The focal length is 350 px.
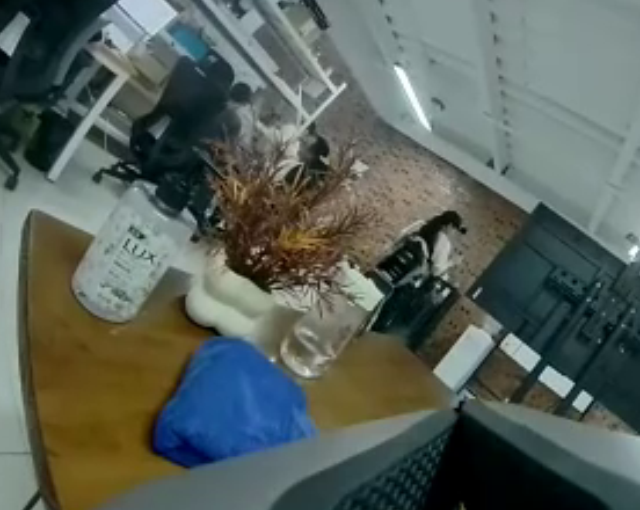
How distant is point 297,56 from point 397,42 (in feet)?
3.922

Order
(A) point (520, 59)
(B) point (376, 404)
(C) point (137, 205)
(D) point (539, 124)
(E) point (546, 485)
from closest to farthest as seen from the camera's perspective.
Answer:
1. (E) point (546, 485)
2. (C) point (137, 205)
3. (B) point (376, 404)
4. (A) point (520, 59)
5. (D) point (539, 124)

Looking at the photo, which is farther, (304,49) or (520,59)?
(304,49)

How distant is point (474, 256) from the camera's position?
384.1 cm

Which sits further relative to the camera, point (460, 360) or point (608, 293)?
point (460, 360)

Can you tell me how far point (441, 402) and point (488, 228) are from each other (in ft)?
11.811

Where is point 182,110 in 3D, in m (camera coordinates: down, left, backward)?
(-0.839, 0.862, -2.099)

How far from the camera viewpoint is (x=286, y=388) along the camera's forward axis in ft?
1.111

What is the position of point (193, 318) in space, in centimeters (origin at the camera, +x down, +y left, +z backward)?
(7.0, 14.3, -41.0)

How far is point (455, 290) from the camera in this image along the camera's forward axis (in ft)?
11.785

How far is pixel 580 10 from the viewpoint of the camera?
1.423 metres

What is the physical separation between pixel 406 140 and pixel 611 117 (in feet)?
9.963

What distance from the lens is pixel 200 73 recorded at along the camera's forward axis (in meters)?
2.022

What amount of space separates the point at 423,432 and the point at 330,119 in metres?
4.748

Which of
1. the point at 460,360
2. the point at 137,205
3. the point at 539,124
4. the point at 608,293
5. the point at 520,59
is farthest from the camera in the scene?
the point at 460,360

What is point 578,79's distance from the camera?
1.885 meters

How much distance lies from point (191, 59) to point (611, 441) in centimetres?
250.7

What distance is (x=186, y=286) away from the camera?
471mm

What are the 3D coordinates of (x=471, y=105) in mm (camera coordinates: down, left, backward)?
(-1676, -1573, -3388)

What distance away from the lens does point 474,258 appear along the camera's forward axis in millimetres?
3831

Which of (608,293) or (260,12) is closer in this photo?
(608,293)

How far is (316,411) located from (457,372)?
3181 millimetres

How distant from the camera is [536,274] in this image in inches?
58.36
